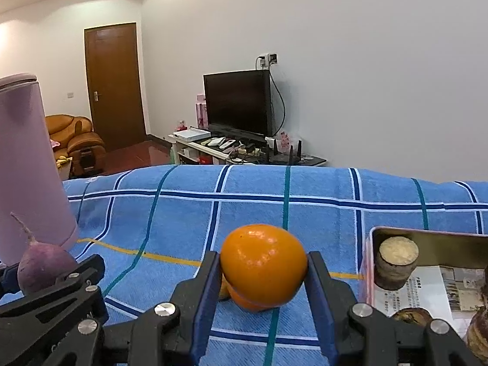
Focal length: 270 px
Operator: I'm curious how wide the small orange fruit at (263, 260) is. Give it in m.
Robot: 0.037 m
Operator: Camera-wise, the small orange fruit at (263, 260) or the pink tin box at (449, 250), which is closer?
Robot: The small orange fruit
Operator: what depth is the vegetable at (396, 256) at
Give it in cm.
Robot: 20.4 cm
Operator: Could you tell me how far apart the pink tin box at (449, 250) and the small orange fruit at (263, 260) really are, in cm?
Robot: 21.9 cm
